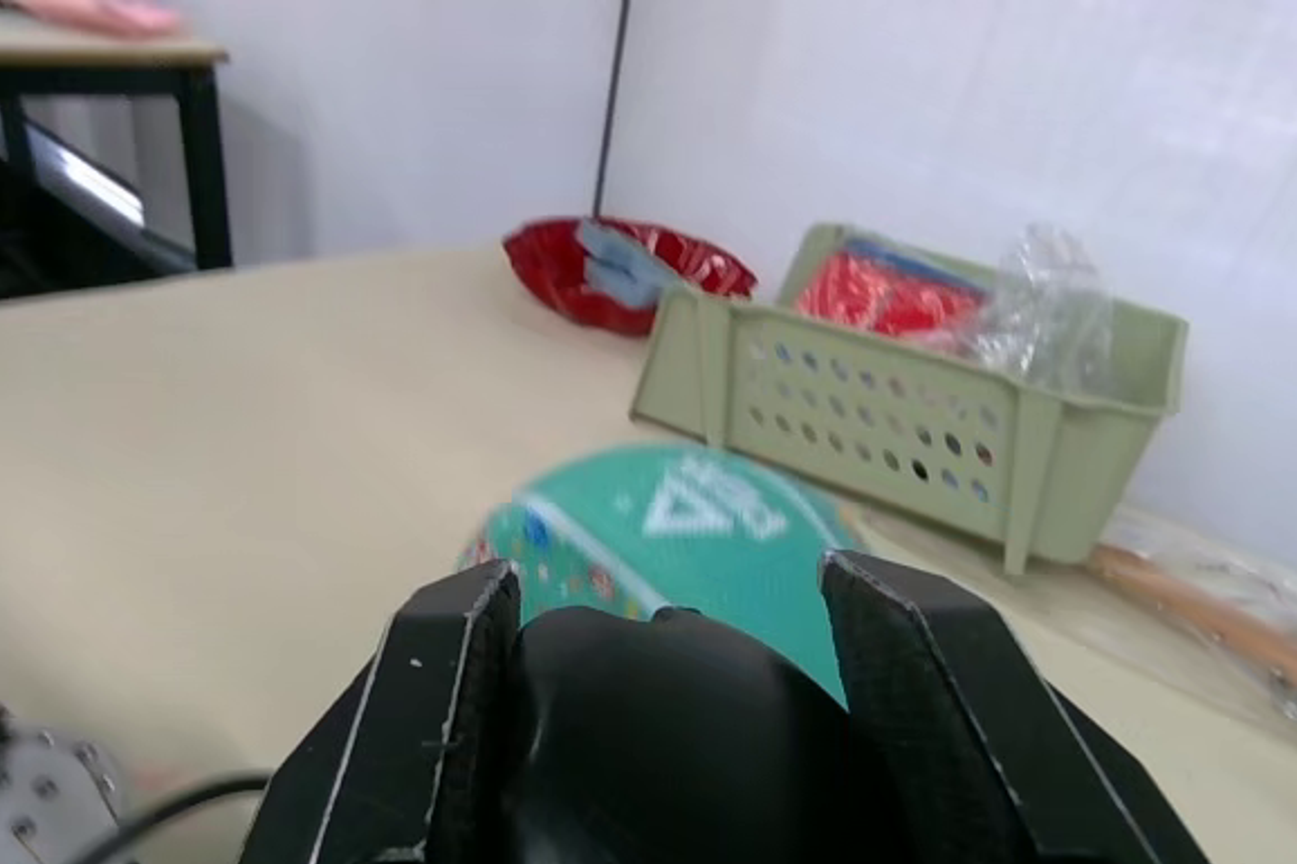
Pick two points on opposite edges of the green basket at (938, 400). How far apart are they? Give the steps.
Physical size ≈ 29.0 cm
Edge pixels: (658, 323), (1138, 456)
Size in the image = sqrt((1138 - 658)^2 + (456 - 323)^2) = 498 px
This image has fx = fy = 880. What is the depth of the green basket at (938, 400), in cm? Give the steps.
Distance from the camera = focal length * physical size / size in the image = 880 * 29.0 / 498 = 51.2 cm
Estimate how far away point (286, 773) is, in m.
0.06
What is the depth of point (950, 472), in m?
0.51
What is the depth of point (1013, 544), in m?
0.50
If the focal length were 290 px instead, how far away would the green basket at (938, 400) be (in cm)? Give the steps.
Distance from the camera = focal length * physical size / size in the image = 290 * 29.0 / 498 = 16.9 cm
